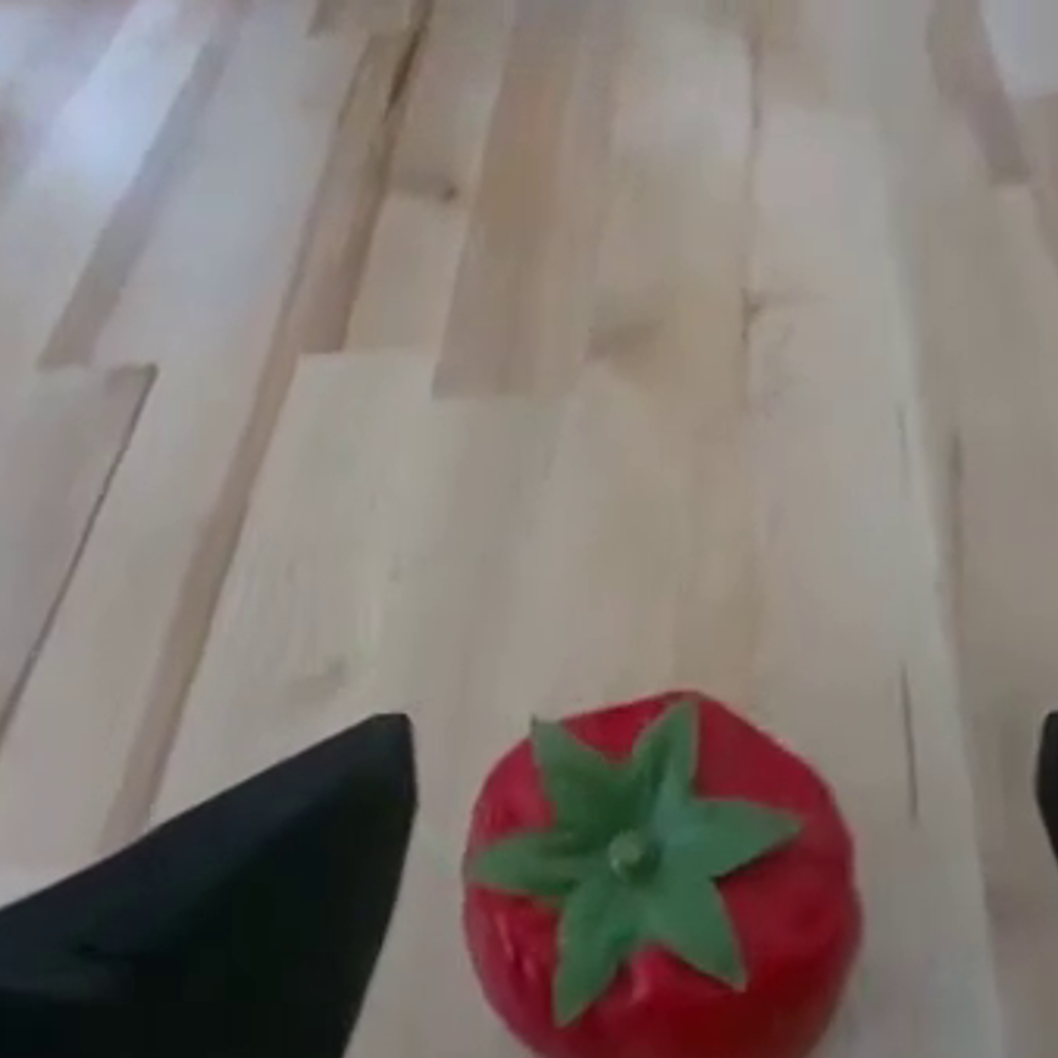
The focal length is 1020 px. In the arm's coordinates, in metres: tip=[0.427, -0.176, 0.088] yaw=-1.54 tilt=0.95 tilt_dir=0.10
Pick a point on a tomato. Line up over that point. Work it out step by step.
Tomato: pixel (658, 896)
Spot straight below the gripper: (739, 869)
Gap right in the image: about -0.012 m
Gap up in the image: about -0.004 m
Image right, in the arm's axes = (cos(yaw), sin(yaw)) = (cos(-1.54), sin(-1.54)) = (0.031, -1.000)
Image up, in the arm's axes = (-sin(yaw), cos(yaw)) = (1.000, 0.031)
Move = gap right * image right + gap up * image up = -0.012 * (0.031, -1.000) + (-0.004) * (1.000, 0.031) = (-0.004, 0.012) m
Goal = tip + move = (0.427, -0.176) + (-0.004, 0.012) = (0.423, -0.164) m
Distance to move = sqrt((-0.004)^2 + 0.012^2) = 0.013 m
Lined up already (within 0.02 m)? 0.013 < 0.02, so yes
